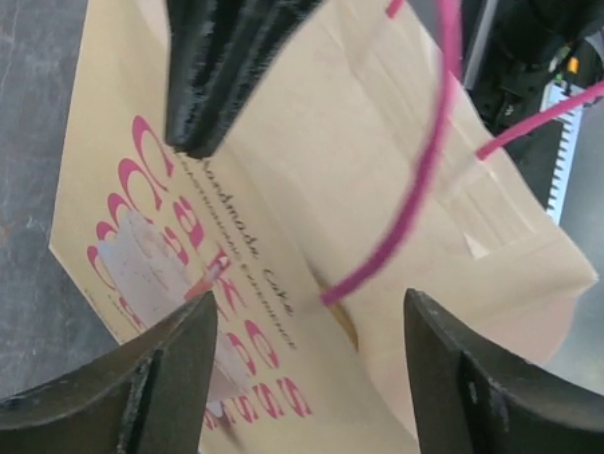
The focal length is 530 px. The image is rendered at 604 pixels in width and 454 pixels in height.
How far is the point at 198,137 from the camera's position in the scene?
13.8cm

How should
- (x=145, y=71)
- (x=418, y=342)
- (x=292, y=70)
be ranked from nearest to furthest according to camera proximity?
1. (x=418, y=342)
2. (x=145, y=71)
3. (x=292, y=70)

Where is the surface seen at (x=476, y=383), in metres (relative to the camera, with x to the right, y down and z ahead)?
(0.028, 0.026, 0.084)

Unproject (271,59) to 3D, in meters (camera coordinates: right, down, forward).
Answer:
(-0.007, -0.039, 0.124)

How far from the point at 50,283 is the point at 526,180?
0.433 m

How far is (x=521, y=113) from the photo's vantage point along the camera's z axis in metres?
0.511

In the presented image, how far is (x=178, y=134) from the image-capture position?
5.40 inches

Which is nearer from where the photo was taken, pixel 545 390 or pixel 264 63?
pixel 545 390

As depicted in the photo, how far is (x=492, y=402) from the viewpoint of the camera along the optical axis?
0.075 metres

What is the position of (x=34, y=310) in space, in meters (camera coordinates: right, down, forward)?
(-0.207, 0.064, 0.407)

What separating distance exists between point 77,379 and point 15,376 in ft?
1.192

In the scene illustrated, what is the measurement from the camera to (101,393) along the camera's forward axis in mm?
79

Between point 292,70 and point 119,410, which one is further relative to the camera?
point 292,70

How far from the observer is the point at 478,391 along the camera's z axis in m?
0.082

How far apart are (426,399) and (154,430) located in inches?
2.35

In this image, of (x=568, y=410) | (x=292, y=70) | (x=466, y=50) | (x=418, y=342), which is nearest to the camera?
(x=568, y=410)

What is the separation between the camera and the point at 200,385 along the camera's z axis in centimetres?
12.5

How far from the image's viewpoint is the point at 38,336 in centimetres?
40.2

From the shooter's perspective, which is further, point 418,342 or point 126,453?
point 418,342

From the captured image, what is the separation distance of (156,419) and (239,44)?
0.267 feet

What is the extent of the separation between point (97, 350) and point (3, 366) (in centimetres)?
6.7

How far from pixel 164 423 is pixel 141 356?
13mm

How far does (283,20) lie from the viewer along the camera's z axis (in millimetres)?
117
